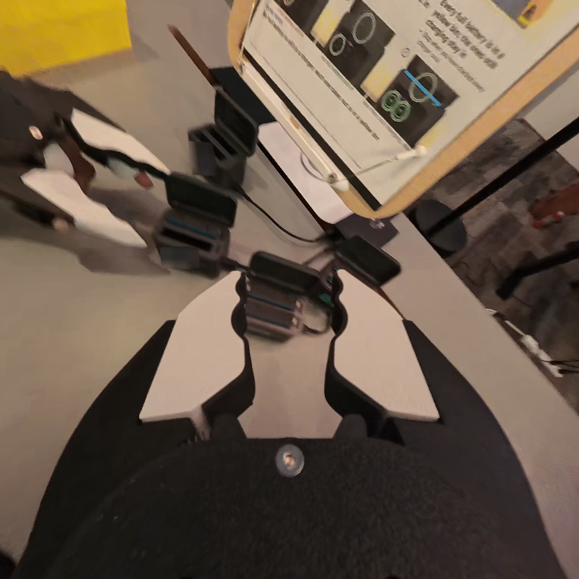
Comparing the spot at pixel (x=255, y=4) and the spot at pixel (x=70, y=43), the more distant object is the spot at pixel (x=70, y=43).
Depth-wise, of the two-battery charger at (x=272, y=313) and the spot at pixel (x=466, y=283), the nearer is the two-battery charger at (x=272, y=313).
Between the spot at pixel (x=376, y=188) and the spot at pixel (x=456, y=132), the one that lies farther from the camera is the spot at pixel (x=376, y=188).
